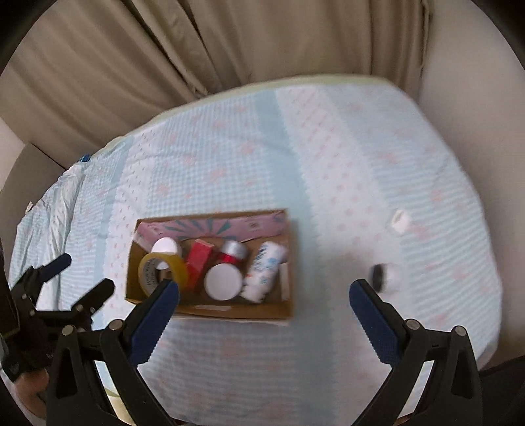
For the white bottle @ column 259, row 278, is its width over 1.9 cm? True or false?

true

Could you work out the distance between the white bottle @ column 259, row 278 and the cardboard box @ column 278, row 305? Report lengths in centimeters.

5.4 cm

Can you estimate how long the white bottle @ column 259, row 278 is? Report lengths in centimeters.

10.6 cm

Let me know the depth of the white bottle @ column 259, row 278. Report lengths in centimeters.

32.0 cm

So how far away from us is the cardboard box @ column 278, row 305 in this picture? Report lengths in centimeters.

30.8 cm

